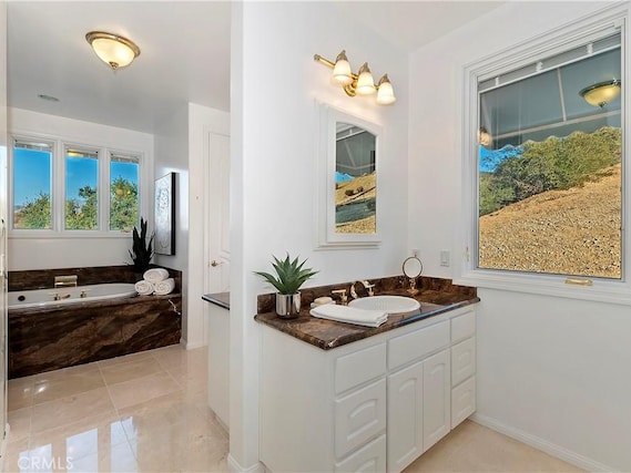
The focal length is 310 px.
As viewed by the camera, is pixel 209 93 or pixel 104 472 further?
pixel 209 93

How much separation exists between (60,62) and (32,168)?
1.95 meters

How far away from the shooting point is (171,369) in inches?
118

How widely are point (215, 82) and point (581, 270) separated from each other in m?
3.24

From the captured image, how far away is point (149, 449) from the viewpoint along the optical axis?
1.89m

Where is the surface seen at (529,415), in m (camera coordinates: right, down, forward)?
(1.31, 1.09, 1.86)

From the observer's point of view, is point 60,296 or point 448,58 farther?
point 60,296

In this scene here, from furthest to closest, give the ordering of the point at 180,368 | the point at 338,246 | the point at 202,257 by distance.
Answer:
the point at 202,257, the point at 180,368, the point at 338,246

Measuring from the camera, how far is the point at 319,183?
193 centimetres

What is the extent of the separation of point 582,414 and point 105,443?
9.02ft

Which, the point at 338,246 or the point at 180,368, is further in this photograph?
the point at 180,368

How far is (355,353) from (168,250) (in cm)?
332

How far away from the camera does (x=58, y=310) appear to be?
10.0ft

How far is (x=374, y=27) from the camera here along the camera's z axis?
7.21 feet

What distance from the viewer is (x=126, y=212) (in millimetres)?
4540

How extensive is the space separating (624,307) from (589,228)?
1.45 feet

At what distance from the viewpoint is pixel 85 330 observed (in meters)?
3.16

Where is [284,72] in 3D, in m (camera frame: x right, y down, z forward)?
(-0.17, -0.91, 1.76)

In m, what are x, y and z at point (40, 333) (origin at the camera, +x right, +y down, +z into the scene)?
(-2.49, 0.89, 2.97)

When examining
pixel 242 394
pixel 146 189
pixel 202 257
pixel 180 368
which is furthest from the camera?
pixel 146 189

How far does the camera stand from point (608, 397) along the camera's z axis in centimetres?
159

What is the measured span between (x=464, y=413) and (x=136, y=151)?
191 inches

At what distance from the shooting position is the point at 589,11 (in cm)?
165
